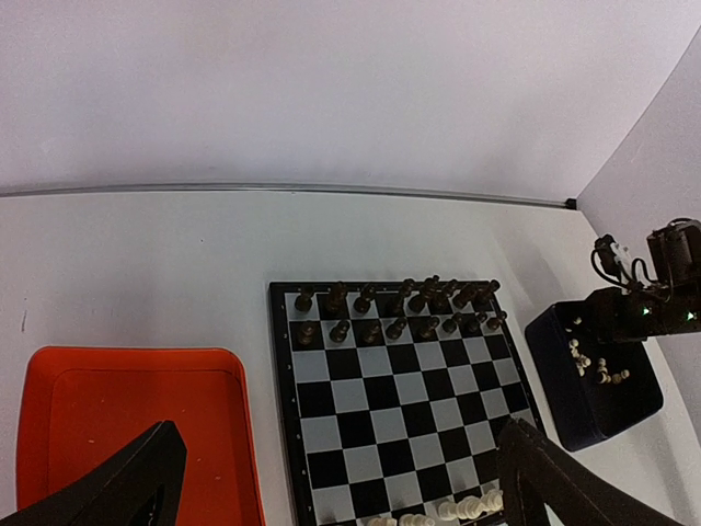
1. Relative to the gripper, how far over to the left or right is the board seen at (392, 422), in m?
0.048 to the right
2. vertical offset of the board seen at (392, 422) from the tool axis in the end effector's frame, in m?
0.185 down
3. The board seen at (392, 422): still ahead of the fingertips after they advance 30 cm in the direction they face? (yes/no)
No.
